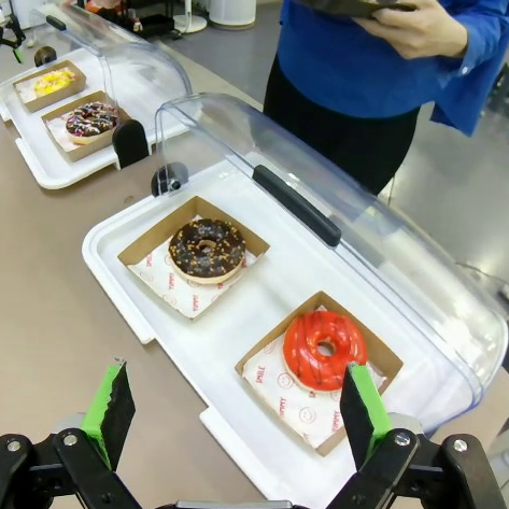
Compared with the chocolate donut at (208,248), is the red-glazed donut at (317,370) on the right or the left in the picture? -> right
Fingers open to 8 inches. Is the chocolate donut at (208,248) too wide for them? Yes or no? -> no
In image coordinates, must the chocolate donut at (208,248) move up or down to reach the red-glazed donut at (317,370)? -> down
